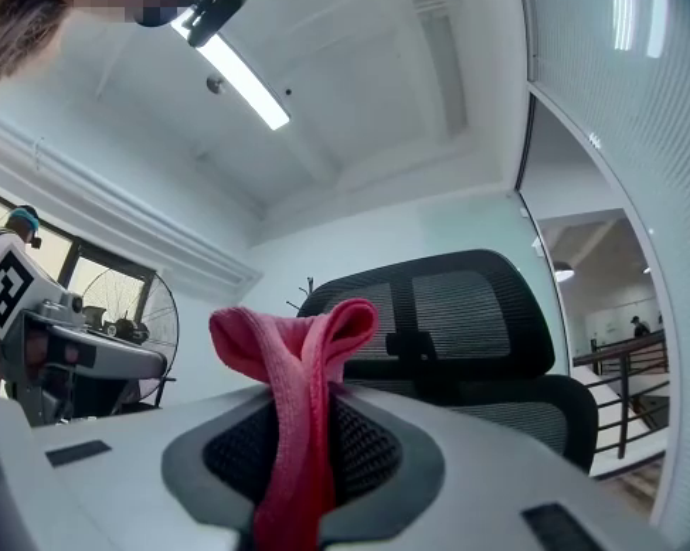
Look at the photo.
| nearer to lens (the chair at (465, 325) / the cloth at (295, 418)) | the cloth |
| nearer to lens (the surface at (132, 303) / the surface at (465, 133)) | the surface at (132, 303) |
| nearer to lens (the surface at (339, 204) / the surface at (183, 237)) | the surface at (183, 237) |
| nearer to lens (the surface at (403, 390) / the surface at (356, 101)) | the surface at (403, 390) |
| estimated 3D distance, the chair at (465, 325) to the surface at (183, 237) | 2.29 m |
